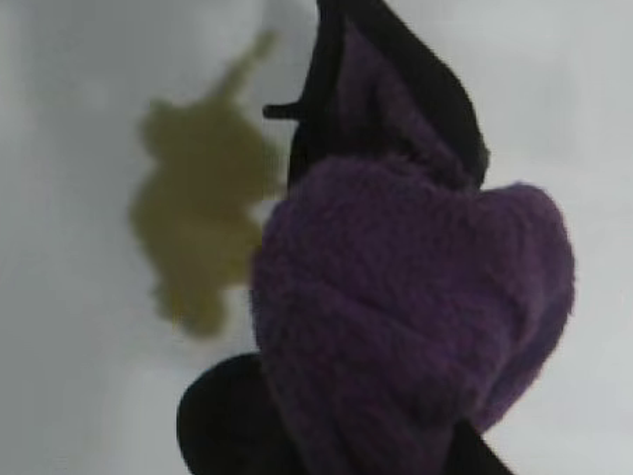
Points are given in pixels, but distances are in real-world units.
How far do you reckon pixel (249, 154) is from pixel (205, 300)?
About 4.6 cm

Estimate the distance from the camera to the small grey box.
No small grey box in this image

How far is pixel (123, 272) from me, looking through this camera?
About 21.9 cm

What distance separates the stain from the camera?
About 21.4 cm

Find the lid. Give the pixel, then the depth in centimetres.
Not in the image

